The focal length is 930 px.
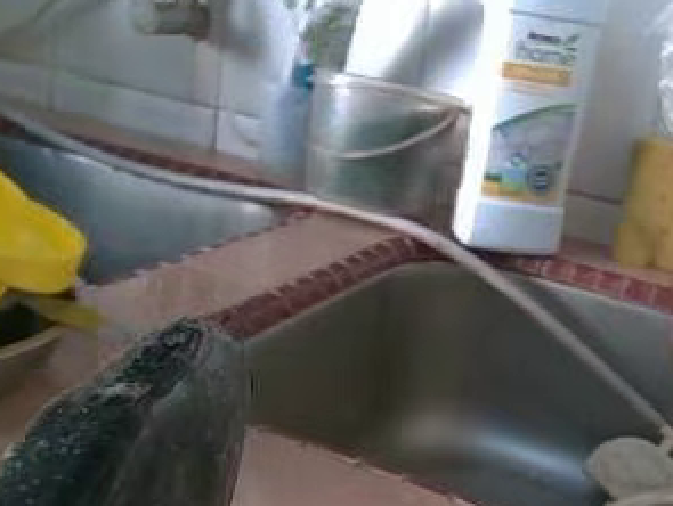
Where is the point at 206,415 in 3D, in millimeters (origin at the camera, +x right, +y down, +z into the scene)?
(-12, 15, 88)

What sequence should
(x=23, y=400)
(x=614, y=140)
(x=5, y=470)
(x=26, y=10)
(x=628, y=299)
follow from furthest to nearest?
(x=26, y=10) > (x=614, y=140) > (x=628, y=299) > (x=23, y=400) > (x=5, y=470)

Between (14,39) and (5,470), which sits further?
(14,39)

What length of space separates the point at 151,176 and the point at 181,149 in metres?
0.07

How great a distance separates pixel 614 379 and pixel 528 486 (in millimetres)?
101

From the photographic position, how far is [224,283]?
522 mm

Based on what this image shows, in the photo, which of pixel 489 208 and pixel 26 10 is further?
pixel 26 10

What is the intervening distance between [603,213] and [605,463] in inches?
7.47

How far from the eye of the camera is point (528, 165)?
0.61 meters

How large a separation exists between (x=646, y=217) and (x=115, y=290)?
36.2 cm

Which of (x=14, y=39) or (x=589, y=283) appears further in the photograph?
(x=14, y=39)

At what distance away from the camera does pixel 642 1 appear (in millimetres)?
638

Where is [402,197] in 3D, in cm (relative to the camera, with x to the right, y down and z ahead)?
(4.8, -3.9, 65.1)

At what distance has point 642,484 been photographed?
580 millimetres

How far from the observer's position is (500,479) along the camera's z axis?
0.64 metres

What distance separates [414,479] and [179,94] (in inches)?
23.15

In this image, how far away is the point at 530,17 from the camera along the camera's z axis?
0.59m

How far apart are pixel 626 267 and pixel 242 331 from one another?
0.980 ft

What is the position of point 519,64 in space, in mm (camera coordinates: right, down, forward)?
(119, -122, 594)

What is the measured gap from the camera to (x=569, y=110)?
23.73 inches

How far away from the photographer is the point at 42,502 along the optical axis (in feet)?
0.21

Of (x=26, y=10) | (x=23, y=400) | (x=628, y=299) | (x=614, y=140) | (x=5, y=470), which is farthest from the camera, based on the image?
(x=26, y=10)

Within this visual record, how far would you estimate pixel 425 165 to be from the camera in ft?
2.12
